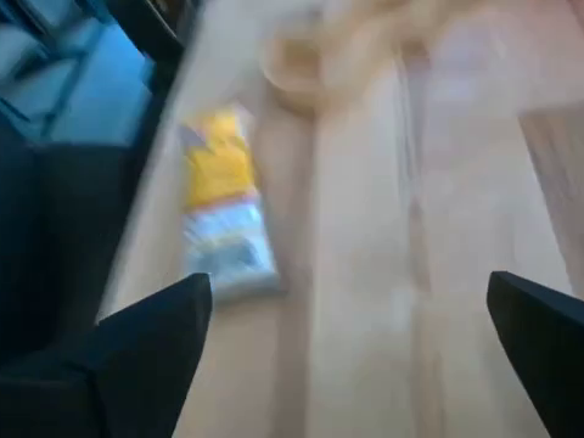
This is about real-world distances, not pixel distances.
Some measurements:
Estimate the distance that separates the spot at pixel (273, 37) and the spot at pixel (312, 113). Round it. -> Close to 8 cm.
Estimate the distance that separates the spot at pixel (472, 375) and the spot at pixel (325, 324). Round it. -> Close to 5 cm.
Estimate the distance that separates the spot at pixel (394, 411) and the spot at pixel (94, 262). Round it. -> Close to 15 cm.
